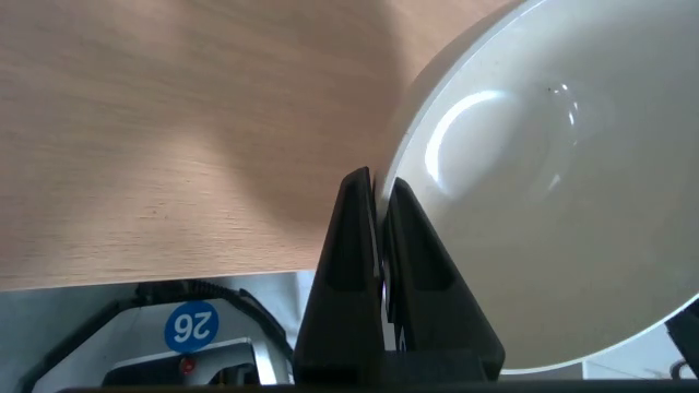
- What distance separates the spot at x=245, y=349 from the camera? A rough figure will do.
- 712 mm
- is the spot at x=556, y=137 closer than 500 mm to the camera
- yes
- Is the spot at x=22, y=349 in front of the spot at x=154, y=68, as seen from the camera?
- no
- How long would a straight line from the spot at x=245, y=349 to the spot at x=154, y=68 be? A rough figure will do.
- 708 mm
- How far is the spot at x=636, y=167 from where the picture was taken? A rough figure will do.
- 176 mm
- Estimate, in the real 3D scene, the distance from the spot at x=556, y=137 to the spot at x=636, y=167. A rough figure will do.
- 41 mm
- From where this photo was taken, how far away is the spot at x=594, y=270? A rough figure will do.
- 185 mm
